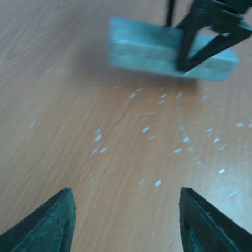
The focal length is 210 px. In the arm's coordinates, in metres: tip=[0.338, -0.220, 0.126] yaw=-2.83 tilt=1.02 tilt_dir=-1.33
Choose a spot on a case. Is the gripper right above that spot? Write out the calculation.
Case: at (151, 44)
Spot straight below the gripper: (112, 231)
Error right in the image ≈ 0.034 m
Error up in the image ≈ 0.178 m
Image right, in the arm's axes = (cos(yaw), sin(yaw)) = (cos(-2.83), sin(-2.83)) = (-0.952, -0.307)
Image up, in the arm's axes = (-sin(yaw), cos(yaw)) = (0.307, -0.952)
Move = error right × image right + error up × image up = 0.034 × (-0.952, -0.307) + 0.178 × (0.307, -0.952) = (0.022, -0.180) m
Target = tip + move = (0.338, -0.220) + (0.022, -0.180) = (0.360, -0.400) m
Distance to move = √(0.022² + (-0.180)²) = 0.181 m
Lined up (within 0.02 m)? 0.181 ≥ 0.02, so no
